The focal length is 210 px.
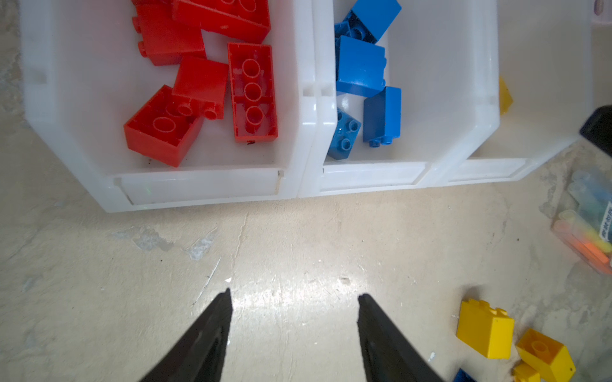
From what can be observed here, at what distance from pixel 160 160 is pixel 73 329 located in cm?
12.8

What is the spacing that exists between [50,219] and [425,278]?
323 mm

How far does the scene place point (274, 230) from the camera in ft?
0.607

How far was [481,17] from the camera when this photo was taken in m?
0.142

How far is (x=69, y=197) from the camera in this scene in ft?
0.486

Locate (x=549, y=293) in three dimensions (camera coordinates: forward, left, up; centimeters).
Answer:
(27.9, -32.9, -13.2)

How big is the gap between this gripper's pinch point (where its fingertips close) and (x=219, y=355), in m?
0.033

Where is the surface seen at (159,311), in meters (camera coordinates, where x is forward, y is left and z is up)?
(0.163, 0.104, -0.090)

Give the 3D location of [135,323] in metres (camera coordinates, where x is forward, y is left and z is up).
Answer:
(0.159, 0.119, -0.096)

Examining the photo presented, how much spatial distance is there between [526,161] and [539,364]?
0.234 metres

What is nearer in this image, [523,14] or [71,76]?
[71,76]

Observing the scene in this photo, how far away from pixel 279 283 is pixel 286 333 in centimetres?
4.2

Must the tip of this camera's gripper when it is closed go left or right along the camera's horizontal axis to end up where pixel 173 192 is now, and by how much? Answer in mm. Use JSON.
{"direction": "left", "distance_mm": 74}

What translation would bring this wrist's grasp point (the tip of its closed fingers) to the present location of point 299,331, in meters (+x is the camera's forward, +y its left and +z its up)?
(0.098, -0.003, -0.072)

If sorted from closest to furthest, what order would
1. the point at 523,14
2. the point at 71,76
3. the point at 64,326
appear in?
the point at 71,76, the point at 64,326, the point at 523,14

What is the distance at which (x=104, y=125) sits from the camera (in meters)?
0.113

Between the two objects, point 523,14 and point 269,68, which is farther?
point 523,14

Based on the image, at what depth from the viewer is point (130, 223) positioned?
6.20 inches

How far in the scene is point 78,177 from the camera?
106mm

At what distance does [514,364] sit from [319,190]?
34.2cm

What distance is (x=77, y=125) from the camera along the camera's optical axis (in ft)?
0.309

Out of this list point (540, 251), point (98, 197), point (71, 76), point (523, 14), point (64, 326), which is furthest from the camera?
point (540, 251)

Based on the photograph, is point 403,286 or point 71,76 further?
point 403,286

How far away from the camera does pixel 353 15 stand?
0.171 meters

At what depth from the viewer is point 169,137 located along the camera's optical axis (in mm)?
140

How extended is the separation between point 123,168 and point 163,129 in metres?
0.033

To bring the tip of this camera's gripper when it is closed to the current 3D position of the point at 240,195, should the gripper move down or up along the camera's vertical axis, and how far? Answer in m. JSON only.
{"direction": "up", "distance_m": 0.044}
